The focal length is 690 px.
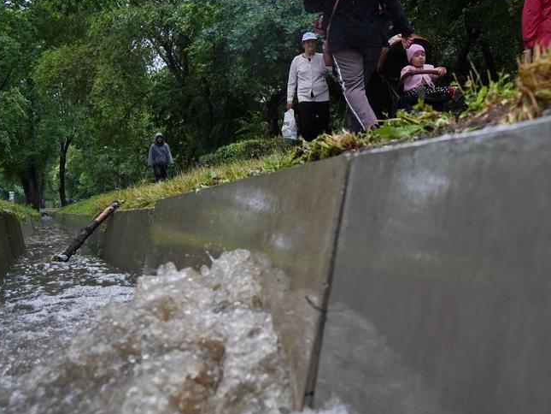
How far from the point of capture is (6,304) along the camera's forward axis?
8.22 meters

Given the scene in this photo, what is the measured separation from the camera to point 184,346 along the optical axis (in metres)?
3.95

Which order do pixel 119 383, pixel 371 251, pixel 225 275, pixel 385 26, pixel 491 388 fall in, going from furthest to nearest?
pixel 385 26, pixel 225 275, pixel 119 383, pixel 371 251, pixel 491 388

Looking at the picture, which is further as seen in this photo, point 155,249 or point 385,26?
point 155,249

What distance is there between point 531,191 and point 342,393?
1.44 meters

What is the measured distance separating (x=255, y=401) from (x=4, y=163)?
4195 centimetres

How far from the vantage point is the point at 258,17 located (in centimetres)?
1748

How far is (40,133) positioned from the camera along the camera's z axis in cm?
3929

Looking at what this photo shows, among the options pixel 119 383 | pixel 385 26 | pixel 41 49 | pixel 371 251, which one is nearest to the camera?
pixel 371 251

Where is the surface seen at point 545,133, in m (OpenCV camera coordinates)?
(0.82, -0.22, 2.02)

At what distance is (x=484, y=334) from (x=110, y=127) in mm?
27105

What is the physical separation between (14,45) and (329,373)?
1050 inches

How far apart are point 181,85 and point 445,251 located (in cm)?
2271

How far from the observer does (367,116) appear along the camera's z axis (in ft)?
22.3

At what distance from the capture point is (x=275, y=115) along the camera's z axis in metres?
22.1

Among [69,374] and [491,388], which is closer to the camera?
[491,388]

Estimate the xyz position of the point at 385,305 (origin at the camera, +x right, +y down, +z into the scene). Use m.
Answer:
(0.46, 0.42, 2.86)

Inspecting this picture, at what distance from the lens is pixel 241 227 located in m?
5.47

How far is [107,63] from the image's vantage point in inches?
944

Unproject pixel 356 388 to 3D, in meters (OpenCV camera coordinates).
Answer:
(0.35, 0.79, 2.96)

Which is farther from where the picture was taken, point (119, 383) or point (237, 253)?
point (237, 253)

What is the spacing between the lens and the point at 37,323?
6710mm

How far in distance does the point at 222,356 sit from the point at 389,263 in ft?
4.33
